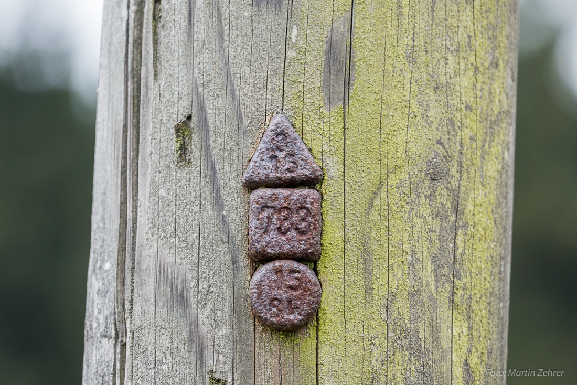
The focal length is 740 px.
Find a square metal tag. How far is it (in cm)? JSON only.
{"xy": [284, 224], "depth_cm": 36.9}
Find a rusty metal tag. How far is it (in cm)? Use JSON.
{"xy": [281, 159], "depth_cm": 37.3}
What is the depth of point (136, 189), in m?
0.405
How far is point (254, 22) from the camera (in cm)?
38.2
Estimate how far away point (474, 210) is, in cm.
39.2
